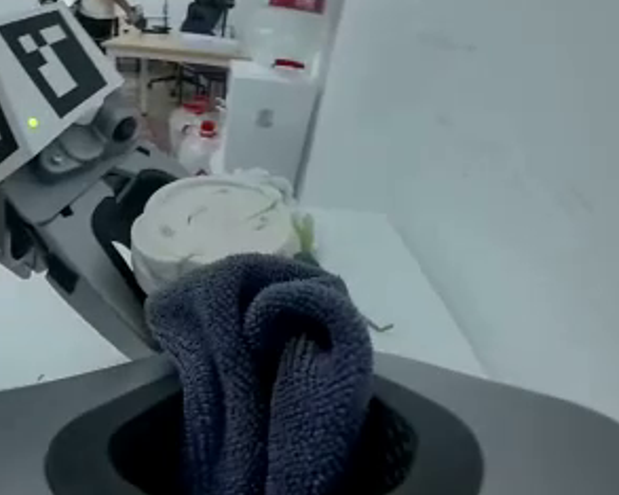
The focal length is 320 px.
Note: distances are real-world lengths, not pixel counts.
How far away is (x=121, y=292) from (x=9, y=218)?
65 mm

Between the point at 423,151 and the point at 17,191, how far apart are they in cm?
54.5

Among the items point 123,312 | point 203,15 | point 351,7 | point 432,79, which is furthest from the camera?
point 203,15

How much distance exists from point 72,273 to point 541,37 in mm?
487

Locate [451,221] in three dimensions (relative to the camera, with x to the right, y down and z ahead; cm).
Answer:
(21.5, -3.4, 46.9)

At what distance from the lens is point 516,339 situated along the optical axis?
14.01 inches

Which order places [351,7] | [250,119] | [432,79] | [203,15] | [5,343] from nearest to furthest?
[5,343] → [432,79] → [351,7] → [250,119] → [203,15]

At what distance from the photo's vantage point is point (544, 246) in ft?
1.06

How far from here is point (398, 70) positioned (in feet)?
1.87

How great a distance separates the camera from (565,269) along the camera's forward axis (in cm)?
29.8

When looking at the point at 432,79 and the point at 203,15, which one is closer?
the point at 432,79

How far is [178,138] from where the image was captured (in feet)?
4.81

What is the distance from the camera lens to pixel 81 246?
0.12m

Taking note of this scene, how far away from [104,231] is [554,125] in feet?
1.39

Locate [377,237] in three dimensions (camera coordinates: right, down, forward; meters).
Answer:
(0.120, -0.015, 0.572)

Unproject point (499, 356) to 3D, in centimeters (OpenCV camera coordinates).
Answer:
(23.6, 14.3, 37.9)

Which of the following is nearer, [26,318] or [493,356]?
[26,318]

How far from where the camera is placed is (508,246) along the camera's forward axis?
37.1 cm

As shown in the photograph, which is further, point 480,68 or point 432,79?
point 432,79

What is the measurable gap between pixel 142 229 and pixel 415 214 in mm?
496

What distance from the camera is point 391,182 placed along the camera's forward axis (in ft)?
2.01

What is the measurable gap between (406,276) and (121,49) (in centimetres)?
181.5

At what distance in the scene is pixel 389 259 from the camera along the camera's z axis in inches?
21.01
